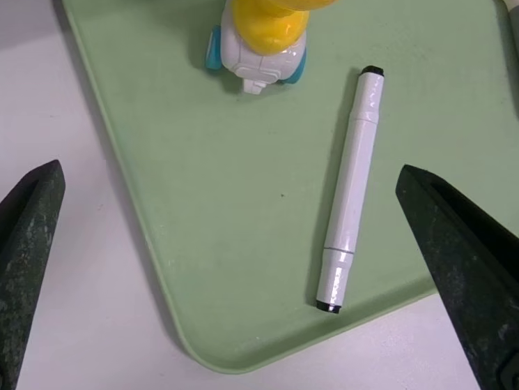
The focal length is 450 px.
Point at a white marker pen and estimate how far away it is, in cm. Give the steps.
Pixel: (353, 188)
Edges: (327, 310), (375, 68)
Span in the image = sqrt((375 - 327)**2 + (310 - 68)**2) = 247 px
Physical span ~ 15.2 cm
Depth = focal length * physical span / span in the image = 450 * 15.2 / 247 = 27.7 cm
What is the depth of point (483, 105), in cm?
30.0
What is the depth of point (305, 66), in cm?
28.9
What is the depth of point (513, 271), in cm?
8.5
